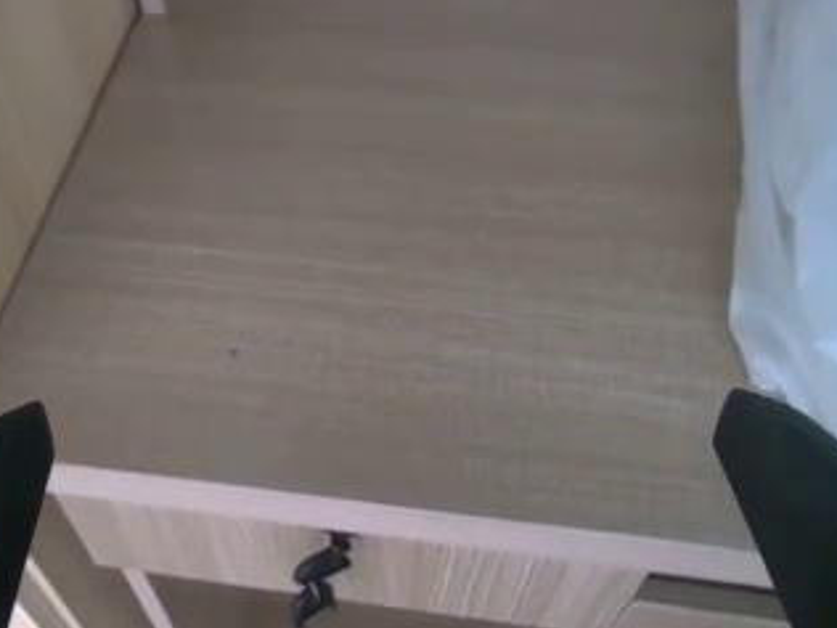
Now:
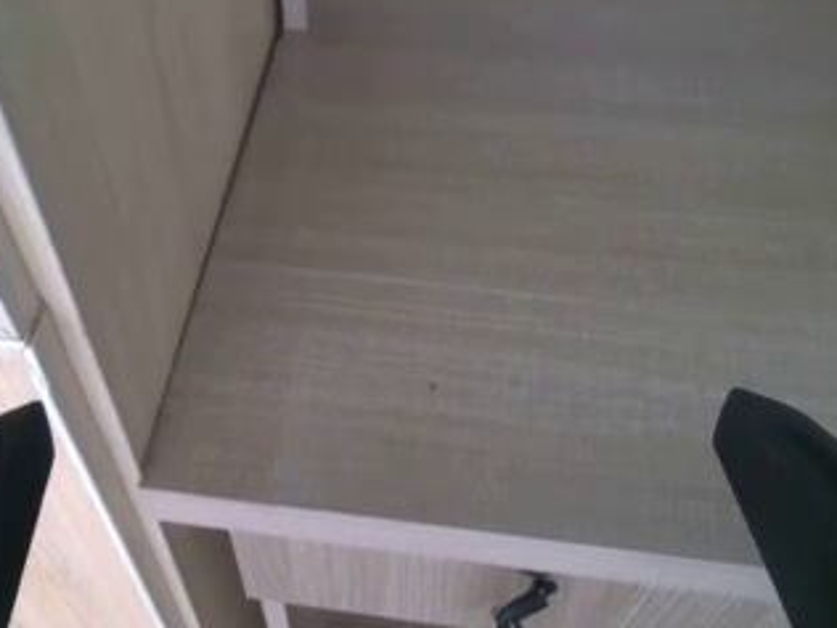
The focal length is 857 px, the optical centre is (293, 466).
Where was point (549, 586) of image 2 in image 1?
[344, 545]
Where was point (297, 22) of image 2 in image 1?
[155, 6]
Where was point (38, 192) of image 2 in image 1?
out of view
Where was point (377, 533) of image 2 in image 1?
[169, 491]
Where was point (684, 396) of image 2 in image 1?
[476, 360]
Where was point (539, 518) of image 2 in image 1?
[318, 474]
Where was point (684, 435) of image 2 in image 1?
[471, 397]
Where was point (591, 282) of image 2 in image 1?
[402, 253]
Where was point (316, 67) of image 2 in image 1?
[168, 51]
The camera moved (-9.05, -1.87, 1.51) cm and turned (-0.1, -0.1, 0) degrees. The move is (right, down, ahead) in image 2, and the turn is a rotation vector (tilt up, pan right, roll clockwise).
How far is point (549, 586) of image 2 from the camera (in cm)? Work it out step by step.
In image 1: (344, 545)
Lens distortion: small
With the camera's turn undone = (344, 545) rotated by (0.1, 0.1, 0) degrees = (345, 544)
Disparity in x = 345 - 549 = -204 px
Pixels from centre = 345 - 293 = 52 px
Depth = (focal length * move right - pixels from centre * move ahead) / disparity = (857 * (-9.05) - 52 * 1.51) / (-204) = (-7755.85 - 78.52) / (-204) = -7834.37 / (-204) = 38.4 cm
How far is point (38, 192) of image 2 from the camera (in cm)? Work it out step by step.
In image 1: out of view, so can't triangulate
Depth ≈ 24.1 cm
